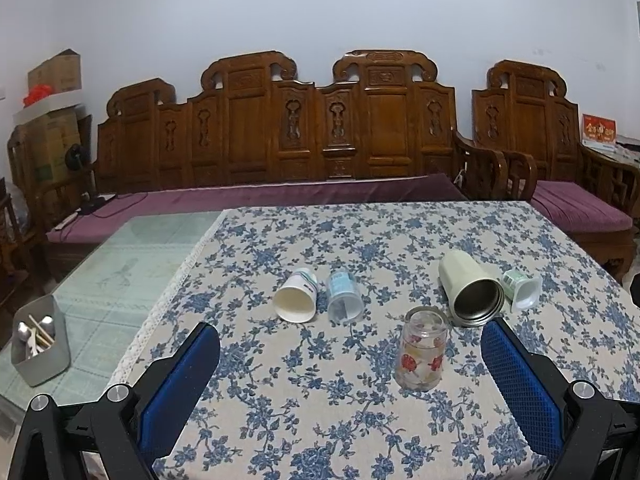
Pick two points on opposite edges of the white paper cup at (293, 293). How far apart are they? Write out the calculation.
Actual size ≈ 6.5 cm
Edge pixels: (276, 292), (316, 296)
Size in pixels = √((316 - 276)² + (296 - 292)²) = 40 px
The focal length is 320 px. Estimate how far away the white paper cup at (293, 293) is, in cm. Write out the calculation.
Depth = focal length · actual size / size in pixels = 320 · 6.5 / 40 = 52.0 cm
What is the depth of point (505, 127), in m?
1.53
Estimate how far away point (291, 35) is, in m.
1.41
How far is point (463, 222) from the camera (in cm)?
84.5
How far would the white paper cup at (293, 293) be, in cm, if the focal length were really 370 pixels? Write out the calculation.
Depth = focal length · actual size / size in pixels = 370 · 6.5 / 40 = 60.1 cm
